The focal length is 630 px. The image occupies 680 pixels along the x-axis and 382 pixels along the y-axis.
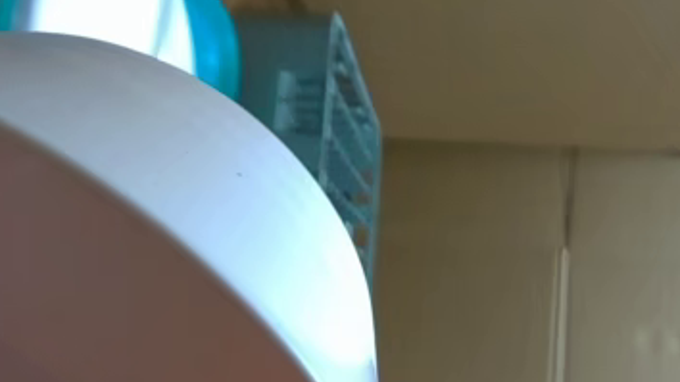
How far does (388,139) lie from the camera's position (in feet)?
3.938

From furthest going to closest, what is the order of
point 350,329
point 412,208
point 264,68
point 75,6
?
point 412,208 > point 264,68 > point 75,6 > point 350,329

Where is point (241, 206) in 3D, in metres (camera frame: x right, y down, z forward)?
(-0.012, 0.002, 0.080)

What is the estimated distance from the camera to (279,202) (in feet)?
0.291

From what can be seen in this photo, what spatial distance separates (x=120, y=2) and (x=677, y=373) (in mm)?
997

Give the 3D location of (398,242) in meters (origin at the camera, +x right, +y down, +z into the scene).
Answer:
(0.111, 0.097, 1.164)

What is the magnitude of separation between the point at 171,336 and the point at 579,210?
105.9 cm

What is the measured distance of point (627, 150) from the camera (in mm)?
1083

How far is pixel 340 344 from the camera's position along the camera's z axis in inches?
3.10

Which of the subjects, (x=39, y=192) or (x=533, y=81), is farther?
(x=533, y=81)

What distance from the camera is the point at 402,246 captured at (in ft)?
3.808

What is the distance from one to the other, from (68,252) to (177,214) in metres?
0.069

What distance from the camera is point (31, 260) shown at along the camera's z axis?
0.127 metres

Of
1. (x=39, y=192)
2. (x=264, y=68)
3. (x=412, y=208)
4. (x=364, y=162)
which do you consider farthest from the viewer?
(x=412, y=208)

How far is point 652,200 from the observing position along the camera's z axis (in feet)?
3.449

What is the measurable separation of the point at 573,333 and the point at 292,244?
3.517 ft

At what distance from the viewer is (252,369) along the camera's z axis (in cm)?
12.6

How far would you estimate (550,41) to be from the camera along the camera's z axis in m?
0.758

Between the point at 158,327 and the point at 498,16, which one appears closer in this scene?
the point at 158,327

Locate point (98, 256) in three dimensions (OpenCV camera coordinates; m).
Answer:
(-0.048, 0.013, 0.126)

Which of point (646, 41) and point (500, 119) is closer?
point (646, 41)

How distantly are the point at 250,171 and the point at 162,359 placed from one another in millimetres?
65
